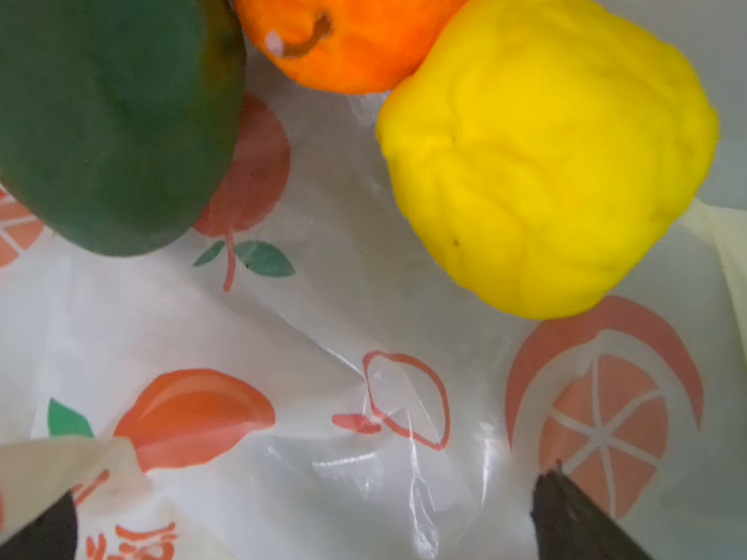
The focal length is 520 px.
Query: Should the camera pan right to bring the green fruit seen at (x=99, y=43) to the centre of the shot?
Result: no
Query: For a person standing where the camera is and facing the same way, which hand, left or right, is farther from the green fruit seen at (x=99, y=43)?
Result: right
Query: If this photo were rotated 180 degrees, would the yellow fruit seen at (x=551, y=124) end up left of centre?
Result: yes
